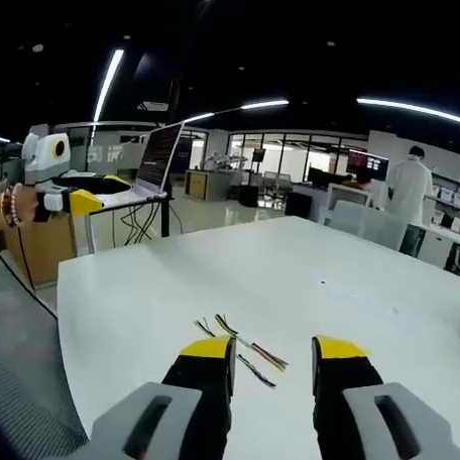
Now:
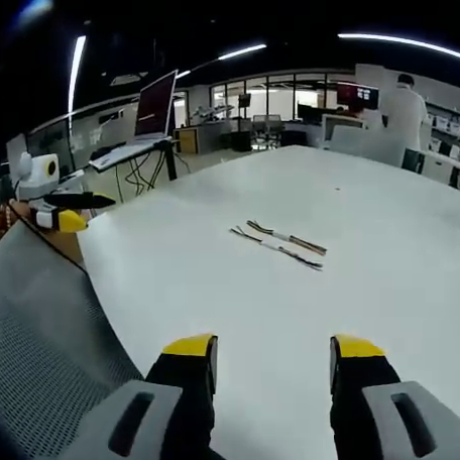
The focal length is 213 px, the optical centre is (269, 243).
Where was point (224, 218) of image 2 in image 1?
[195, 303]
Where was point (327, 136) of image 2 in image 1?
[330, 206]
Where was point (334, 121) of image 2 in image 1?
[339, 192]
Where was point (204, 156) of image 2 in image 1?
[210, 204]
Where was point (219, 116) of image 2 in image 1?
[232, 165]
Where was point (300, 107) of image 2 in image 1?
[311, 169]
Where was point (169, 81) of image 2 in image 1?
[175, 131]
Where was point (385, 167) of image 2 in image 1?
[382, 250]
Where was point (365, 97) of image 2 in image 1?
[374, 167]
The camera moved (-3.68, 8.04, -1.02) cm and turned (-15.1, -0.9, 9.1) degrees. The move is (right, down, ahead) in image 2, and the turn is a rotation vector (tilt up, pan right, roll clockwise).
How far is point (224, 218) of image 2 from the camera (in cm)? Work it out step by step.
Same point in image 1: (195, 303)
Lens distortion: too large to triangulate
Estimated depth ~ 42.5 cm
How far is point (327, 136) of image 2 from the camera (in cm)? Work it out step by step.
Same point in image 1: (330, 206)
Lens distortion: too large to triangulate
Estimated depth ~ 196.1 cm
